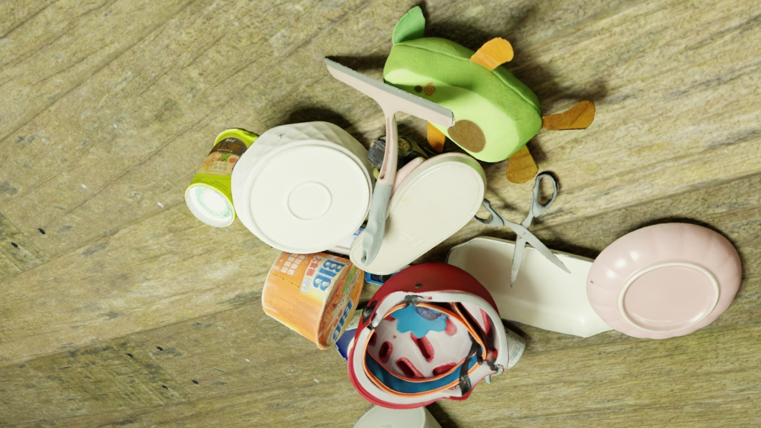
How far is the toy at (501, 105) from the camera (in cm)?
76.9
